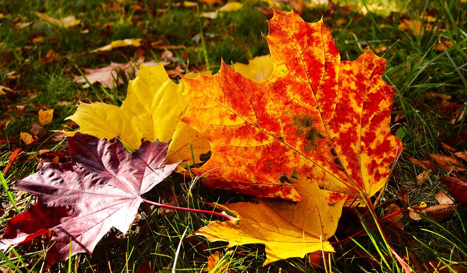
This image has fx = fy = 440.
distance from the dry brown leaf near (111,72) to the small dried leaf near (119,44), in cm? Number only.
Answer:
8.7
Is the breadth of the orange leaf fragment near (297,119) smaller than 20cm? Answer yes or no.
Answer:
yes
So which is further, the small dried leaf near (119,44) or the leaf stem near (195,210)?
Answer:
small dried leaf
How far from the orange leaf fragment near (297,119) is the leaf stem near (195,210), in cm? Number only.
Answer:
9.4
